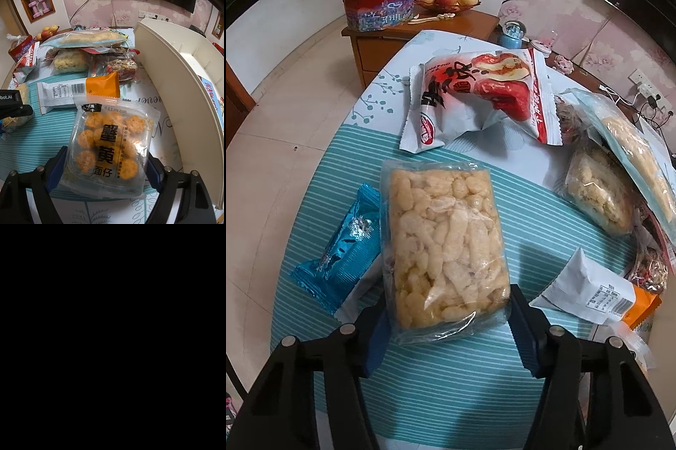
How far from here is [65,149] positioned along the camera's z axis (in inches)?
3.64

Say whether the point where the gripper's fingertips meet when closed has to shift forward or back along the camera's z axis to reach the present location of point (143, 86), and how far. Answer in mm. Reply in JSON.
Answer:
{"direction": "forward", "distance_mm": 44}

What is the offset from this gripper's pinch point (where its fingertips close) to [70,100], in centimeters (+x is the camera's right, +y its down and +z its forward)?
(-4.9, -6.1, 1.1)

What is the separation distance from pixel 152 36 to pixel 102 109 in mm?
112

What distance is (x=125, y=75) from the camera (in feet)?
0.51

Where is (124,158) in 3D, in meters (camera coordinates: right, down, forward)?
(0.011, 0.040, 0.086)

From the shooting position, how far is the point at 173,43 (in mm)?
195

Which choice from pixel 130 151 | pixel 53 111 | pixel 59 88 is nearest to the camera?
pixel 130 151

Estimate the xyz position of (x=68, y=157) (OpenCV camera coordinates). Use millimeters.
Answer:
(-42, 44, 88)

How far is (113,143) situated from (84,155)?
29 millimetres

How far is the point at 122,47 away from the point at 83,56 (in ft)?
0.24

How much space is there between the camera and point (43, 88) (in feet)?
0.44

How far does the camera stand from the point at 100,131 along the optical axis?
96mm

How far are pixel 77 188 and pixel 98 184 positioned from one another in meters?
0.02

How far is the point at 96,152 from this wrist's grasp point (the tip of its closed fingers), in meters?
0.04

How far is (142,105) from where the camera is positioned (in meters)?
0.11

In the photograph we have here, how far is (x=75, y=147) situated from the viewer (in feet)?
0.30

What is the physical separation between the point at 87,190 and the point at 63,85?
133 millimetres

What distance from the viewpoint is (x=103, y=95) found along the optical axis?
0.14m

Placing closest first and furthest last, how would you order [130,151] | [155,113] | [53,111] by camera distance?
1. [130,151]
2. [155,113]
3. [53,111]

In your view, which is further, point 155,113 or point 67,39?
point 67,39

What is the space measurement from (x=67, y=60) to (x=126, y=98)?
0.13 meters

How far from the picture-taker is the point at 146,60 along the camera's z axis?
15.7 centimetres

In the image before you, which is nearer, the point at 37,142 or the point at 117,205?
the point at 117,205

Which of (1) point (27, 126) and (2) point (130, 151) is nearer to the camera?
(2) point (130, 151)

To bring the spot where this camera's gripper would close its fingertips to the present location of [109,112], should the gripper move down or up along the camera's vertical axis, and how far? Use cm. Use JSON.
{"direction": "up", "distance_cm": 4.5}

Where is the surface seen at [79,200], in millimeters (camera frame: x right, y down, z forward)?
(-42, 120, 101)
